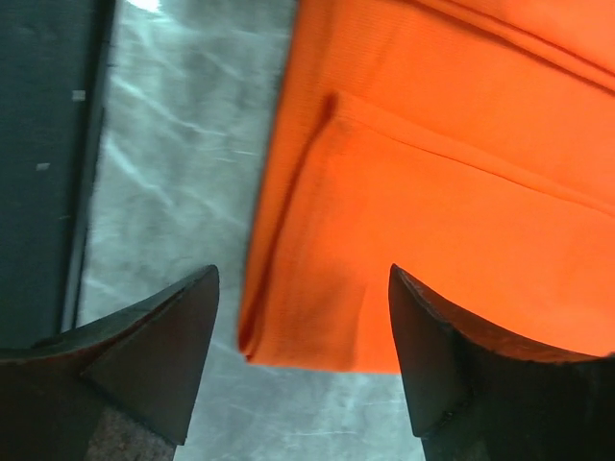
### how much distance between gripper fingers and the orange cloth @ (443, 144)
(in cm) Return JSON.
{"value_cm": 8.0}

